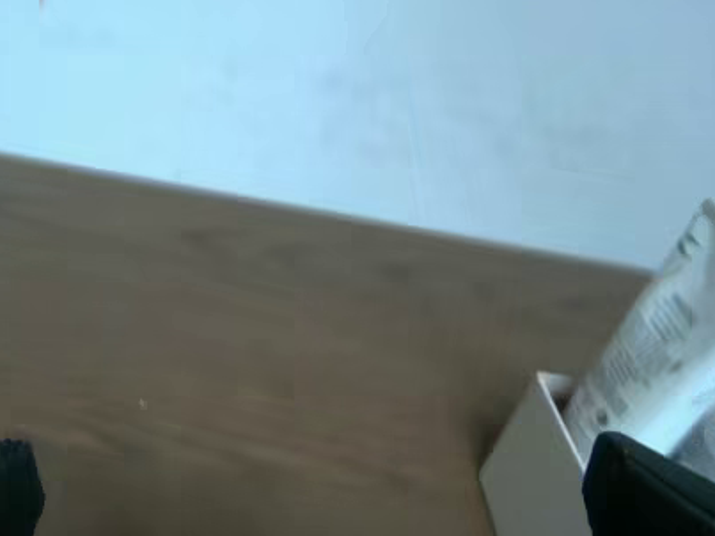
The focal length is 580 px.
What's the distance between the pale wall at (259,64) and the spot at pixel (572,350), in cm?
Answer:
39.8 cm
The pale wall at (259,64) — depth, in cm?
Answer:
55.2 cm
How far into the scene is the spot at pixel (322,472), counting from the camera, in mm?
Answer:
352 mm
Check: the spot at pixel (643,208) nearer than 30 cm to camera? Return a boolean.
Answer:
False
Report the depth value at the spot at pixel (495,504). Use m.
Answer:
0.352 m
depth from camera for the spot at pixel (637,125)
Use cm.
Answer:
63.0 cm
